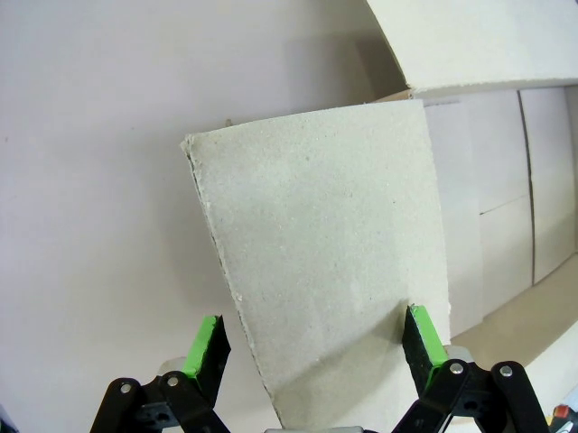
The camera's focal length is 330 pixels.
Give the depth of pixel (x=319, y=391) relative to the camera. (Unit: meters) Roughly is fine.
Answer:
About 0.13 m
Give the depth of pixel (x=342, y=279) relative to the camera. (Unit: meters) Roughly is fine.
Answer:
About 0.13 m
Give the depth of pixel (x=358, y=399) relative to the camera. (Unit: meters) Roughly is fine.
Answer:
About 0.14 m
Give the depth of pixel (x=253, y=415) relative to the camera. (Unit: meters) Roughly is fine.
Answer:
About 0.28 m
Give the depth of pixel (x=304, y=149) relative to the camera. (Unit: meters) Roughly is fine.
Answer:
About 0.12 m
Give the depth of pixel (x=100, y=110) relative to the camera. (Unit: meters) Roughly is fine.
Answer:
About 0.21 m
